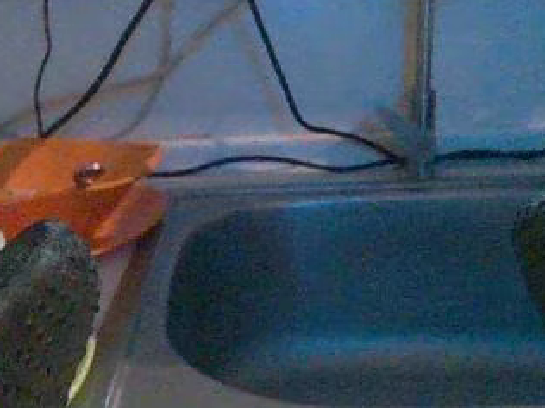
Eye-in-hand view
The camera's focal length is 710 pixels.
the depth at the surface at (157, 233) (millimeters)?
Looks like 552mm.
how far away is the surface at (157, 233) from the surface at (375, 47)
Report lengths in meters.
Straight line: 0.276m.
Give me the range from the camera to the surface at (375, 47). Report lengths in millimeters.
Roughly 659mm.
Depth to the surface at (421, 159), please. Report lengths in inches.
25.7in.
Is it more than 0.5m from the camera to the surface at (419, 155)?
yes
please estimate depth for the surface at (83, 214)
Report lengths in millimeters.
Close to 491mm.
